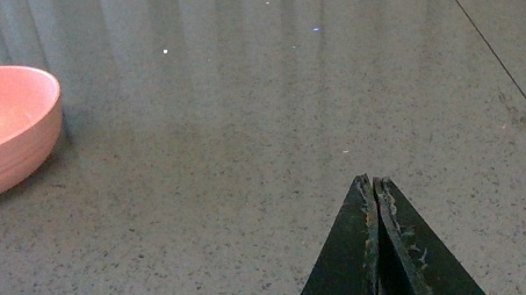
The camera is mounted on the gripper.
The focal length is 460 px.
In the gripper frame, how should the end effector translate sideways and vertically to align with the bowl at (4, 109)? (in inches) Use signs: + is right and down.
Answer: (-10.6, 5.5)
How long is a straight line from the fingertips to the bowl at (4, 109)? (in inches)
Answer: 15.2
